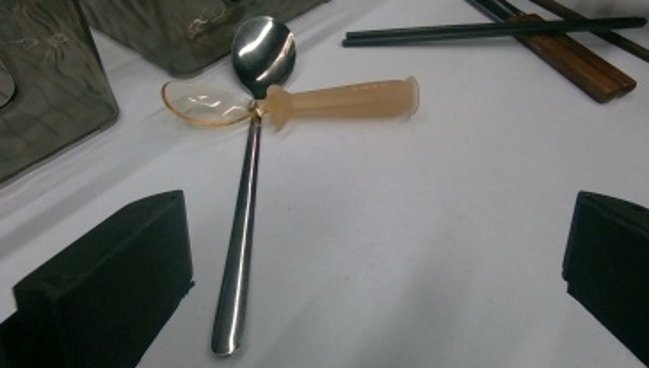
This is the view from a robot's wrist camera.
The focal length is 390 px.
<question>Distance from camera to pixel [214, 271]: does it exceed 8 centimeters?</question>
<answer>Yes.</answer>
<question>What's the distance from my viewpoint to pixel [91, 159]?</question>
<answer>Maybe 17.7 centimeters.</answer>
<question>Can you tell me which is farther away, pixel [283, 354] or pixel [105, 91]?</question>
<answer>It would be pixel [105, 91].</answer>
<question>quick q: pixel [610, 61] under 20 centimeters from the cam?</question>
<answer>No.</answer>
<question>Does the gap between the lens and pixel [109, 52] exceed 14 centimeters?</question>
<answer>Yes.</answer>
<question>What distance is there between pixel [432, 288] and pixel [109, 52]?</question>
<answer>Best guess: 22.0 centimeters.</answer>
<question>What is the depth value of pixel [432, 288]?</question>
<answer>15.1 centimeters or so.</answer>
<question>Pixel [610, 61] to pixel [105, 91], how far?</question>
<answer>About 33.5 centimeters, straight-line.</answer>
